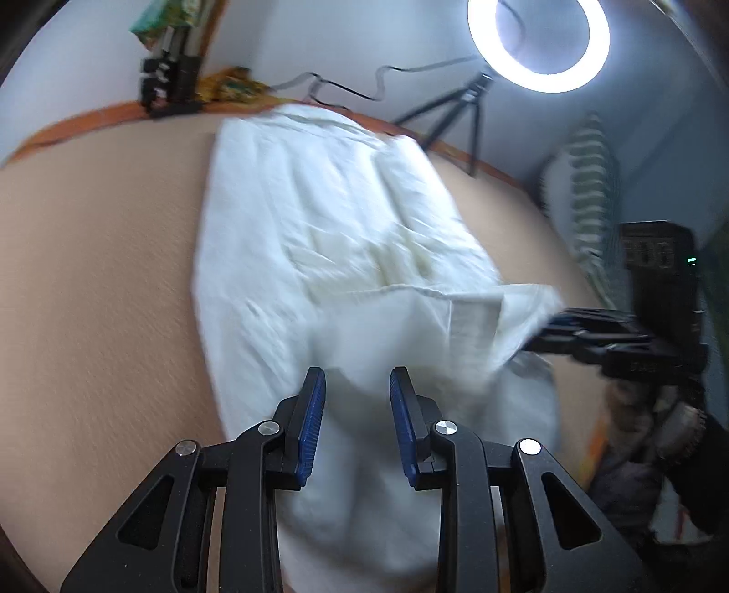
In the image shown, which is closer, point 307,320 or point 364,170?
point 307,320

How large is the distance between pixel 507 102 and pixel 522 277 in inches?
18.12

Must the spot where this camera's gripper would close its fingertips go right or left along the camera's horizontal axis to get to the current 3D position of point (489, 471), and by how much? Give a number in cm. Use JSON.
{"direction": "right", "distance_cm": 3.7}

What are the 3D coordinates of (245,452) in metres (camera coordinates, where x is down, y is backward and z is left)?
(0.042, -0.065, 0.031)

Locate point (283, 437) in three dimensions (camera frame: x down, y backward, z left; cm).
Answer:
(4.1, -7.5, 2.2)

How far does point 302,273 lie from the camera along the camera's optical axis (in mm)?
163

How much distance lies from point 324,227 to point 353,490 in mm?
171

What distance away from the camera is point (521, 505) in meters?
0.047

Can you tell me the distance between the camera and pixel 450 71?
1.199 feet

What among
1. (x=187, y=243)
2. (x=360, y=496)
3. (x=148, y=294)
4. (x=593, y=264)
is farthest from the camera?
(x=593, y=264)

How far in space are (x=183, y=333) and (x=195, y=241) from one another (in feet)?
0.219

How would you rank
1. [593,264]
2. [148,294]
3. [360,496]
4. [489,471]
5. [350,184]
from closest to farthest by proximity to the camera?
[489,471]
[360,496]
[148,294]
[350,184]
[593,264]

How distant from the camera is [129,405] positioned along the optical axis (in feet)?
0.320

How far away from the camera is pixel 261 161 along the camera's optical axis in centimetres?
21.4

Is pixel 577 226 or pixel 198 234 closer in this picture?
pixel 198 234

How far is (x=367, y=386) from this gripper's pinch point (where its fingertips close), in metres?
0.013

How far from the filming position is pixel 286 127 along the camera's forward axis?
261mm

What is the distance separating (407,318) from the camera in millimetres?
151

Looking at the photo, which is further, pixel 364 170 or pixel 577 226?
pixel 577 226

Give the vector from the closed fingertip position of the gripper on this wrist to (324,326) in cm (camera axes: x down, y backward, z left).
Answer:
(-2.1, -2.0, 1.8)

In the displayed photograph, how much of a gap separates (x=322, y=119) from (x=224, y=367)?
0.310 metres

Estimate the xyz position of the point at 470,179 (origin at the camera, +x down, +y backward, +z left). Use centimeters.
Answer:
(-22.6, -45.6, -21.0)

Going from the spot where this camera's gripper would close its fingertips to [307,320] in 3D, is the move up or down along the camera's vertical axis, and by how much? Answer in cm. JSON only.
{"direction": "up", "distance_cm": 2.4}

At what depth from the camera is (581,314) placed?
0.604 feet

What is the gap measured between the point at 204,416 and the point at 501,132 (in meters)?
0.781

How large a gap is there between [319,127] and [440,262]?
0.223m

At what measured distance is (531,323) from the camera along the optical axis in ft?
0.510
